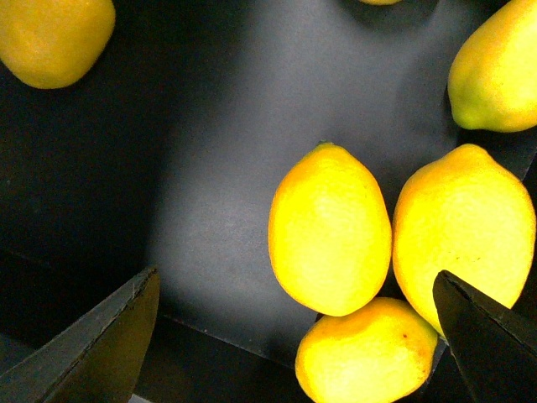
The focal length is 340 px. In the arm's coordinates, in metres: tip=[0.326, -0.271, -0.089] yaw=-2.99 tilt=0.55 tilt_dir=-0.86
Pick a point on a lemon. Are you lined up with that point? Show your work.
Lemon: pixel (329, 222)
Where the gripper would land: (321, 249)
Offset right in the image: about 0.003 m
Offset up in the image: about 0.012 m
Image right, in the arm's axes = (cos(yaw), sin(yaw)) = (cos(-2.99), sin(-2.99)) = (-0.989, -0.151)
Image up, in the arm's axes = (-sin(yaw), cos(yaw)) = (0.151, -0.989)
Move = offset right * image right + offset up * image up = 0.003 * (-0.989, -0.151) + 0.012 * (0.151, -0.989) = (-0.001, -0.012) m
Goal = tip + move = (0.326, -0.271) + (-0.001, -0.012) = (0.325, -0.283) m
Distance to move = sqrt((-0.001)^2 + (-0.012)^2) = 0.012 m
Lined up (within 0.02 m)? 0.012 < 0.02, so yes
